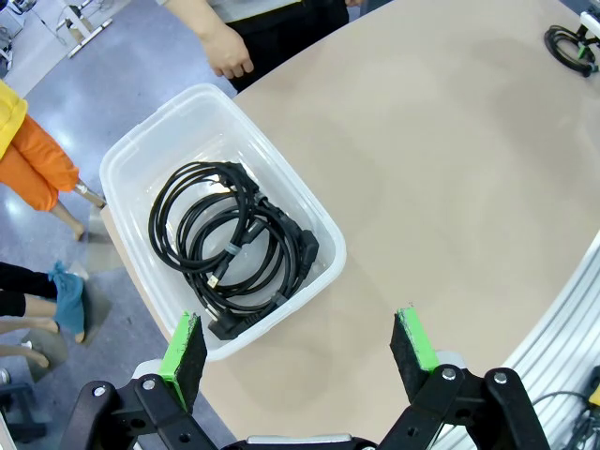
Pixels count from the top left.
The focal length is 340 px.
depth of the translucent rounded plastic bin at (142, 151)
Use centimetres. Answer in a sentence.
Seen from the camera, the translucent rounded plastic bin at (142, 151) lies at a depth of 45.9 centimetres.

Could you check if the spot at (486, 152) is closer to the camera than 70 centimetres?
yes

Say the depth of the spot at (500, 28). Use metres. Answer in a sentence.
The camera sees the spot at (500, 28) at a depth of 0.544 metres.

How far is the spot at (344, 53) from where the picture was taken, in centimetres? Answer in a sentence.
From the lens, the spot at (344, 53) is about 56.2 centimetres away.

